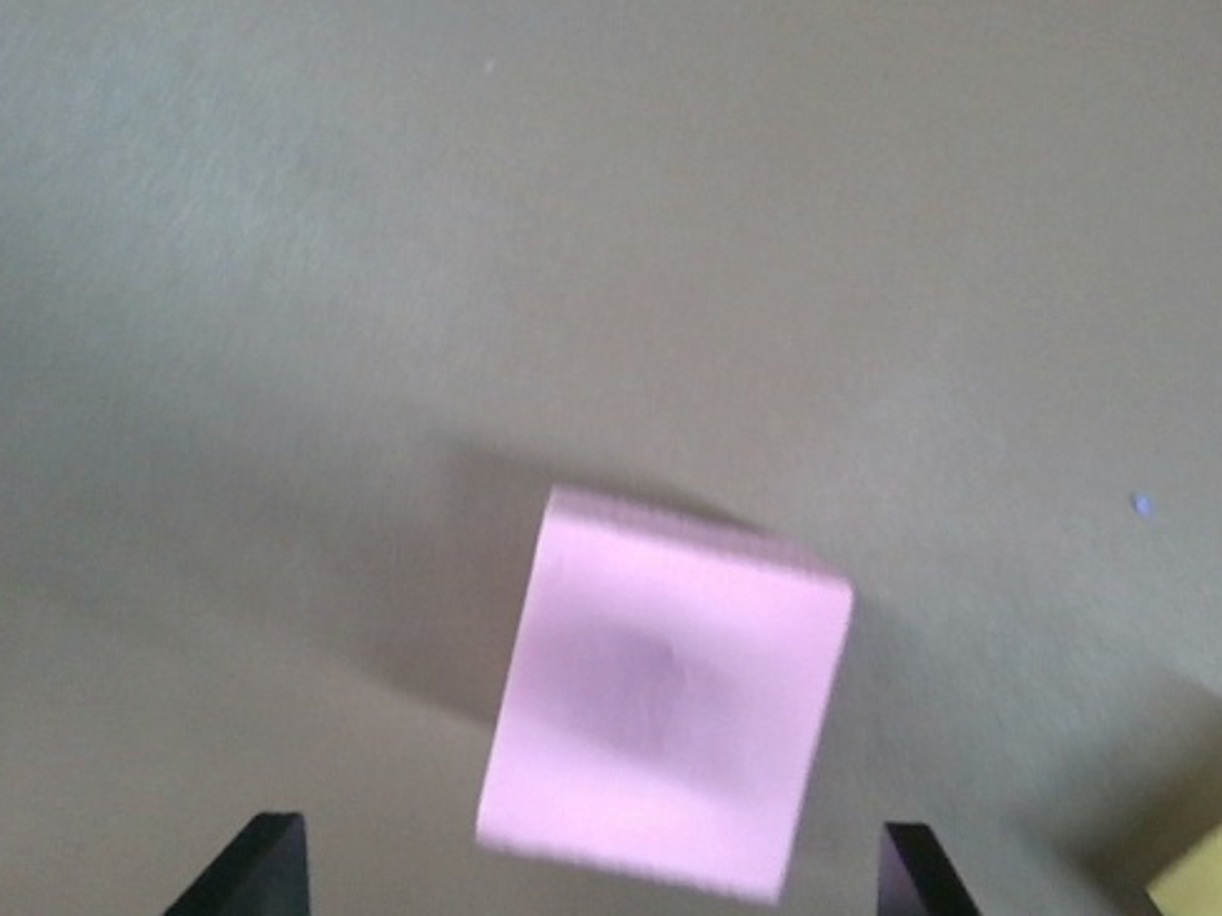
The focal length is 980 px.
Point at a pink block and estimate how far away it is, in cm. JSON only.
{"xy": [678, 646], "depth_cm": 18.0}
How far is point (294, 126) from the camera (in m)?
0.225
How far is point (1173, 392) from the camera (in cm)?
24.5
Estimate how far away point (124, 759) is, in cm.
23.4
